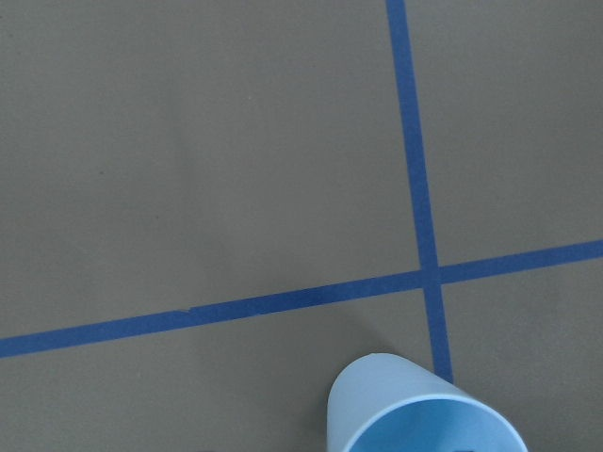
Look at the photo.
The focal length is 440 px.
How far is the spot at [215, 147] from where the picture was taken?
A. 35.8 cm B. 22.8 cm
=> B.
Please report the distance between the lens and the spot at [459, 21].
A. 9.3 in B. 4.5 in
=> A.
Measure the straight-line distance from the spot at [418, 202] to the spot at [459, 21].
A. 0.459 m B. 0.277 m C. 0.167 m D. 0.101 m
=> D.
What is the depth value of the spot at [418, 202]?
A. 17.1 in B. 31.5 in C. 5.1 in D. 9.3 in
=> D.
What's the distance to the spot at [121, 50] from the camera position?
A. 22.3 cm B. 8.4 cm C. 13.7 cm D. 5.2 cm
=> A.
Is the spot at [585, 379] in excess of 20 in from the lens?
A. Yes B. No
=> B.
